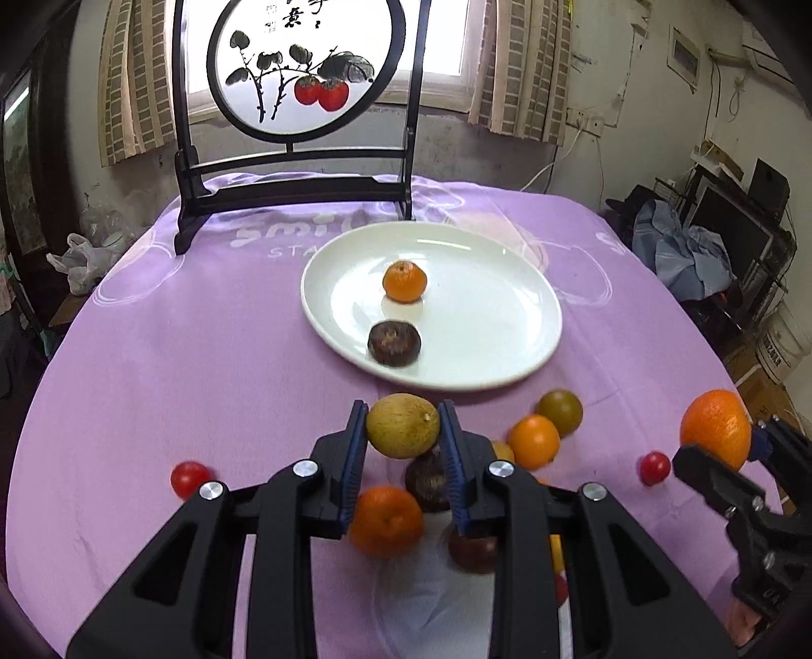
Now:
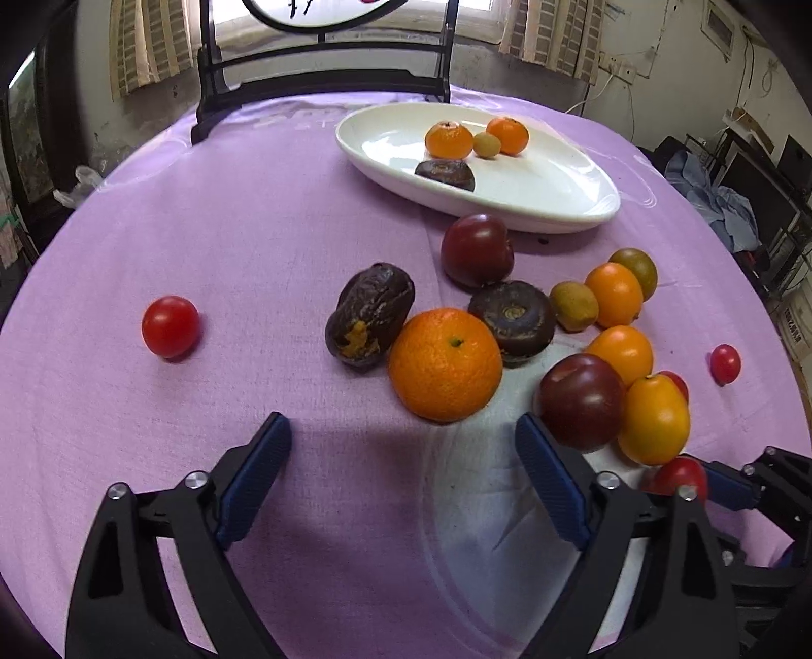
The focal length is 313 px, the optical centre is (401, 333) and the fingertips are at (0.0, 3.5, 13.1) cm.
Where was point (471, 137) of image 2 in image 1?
[425, 276]
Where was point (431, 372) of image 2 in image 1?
[372, 536]
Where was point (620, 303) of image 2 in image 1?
[536, 453]
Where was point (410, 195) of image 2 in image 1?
[364, 368]
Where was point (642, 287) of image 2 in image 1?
[561, 430]
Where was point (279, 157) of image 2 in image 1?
[256, 296]
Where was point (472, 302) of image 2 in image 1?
[408, 469]
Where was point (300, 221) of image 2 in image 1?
[277, 380]
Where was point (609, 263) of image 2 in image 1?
[533, 415]
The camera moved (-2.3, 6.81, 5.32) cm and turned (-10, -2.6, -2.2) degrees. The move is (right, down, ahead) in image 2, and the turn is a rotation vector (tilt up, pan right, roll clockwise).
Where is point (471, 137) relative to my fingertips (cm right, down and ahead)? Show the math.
Same point in image 1: (425, 276)
Lens distortion: too large to triangulate
Depth by eye ≈ 23.4 cm
Right of the camera ≈ 6.2 cm
Down from the camera ≈ -17.5 cm
From the fingertips = (right, down, depth) − fingertips = (6.2, -17.5, 23.4) − (0.0, 3.5, 13.1) = (6.2, -21.0, 10.3) cm
Would closing now pinch that exact spot? no
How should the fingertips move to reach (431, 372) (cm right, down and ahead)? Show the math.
Same point in image 1: (372, 536)
Lens distortion: too large to triangulate
Depth by eye ≈ 10.3 cm
Right of the camera = (x − centre x) × depth / focal length = (431 − 401) × 10.3 / 313 = 1.0 cm
Down from the camera = (y − centre y) × depth / focal length = (372 − 333) × 10.3 / 313 = 1.3 cm
From the fingertips = (right, down, depth) − fingertips = (1.0, 1.3, 10.3) − (0.0, 3.5, 13.1) = (1.0, -2.2, -2.8) cm
Would closing now pinch that exact spot? no
